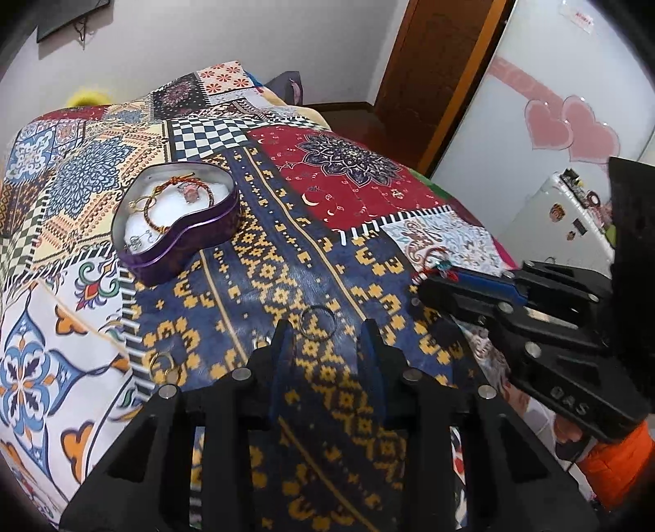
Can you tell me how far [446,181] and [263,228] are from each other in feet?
3.724

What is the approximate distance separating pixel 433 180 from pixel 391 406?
125.8 cm

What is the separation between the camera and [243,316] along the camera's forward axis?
0.138 m

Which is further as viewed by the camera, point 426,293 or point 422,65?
point 422,65

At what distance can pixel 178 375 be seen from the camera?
11.0 centimetres

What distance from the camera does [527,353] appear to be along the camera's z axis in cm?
6.8

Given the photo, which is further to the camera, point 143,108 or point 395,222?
point 143,108

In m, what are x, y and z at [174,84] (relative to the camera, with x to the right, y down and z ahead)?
(-0.434, -0.505, 0.470)

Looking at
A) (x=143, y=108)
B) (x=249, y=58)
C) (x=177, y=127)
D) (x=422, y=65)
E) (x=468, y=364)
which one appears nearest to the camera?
(x=468, y=364)

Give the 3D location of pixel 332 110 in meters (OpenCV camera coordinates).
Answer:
(0.034, -1.249, 1.780)

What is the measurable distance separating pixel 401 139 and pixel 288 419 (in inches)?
79.71

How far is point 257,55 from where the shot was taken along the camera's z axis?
40.67 inches

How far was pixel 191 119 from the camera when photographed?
0.890 ft

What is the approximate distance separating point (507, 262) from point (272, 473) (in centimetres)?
28.8

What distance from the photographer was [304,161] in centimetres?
23.8

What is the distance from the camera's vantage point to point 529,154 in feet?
2.083

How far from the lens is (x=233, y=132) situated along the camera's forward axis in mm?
258
